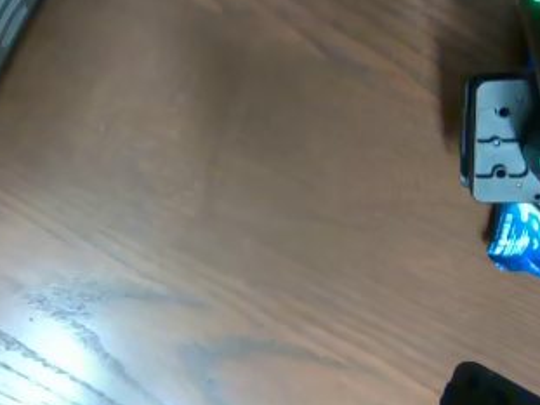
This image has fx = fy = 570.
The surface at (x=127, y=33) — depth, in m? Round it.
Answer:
0.36 m
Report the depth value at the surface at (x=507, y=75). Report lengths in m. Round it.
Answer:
0.31 m
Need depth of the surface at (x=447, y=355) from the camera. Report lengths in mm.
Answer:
397 mm
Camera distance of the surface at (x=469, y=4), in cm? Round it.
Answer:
41 cm
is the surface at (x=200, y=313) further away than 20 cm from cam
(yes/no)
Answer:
yes
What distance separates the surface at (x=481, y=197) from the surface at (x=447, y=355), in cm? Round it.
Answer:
12 cm
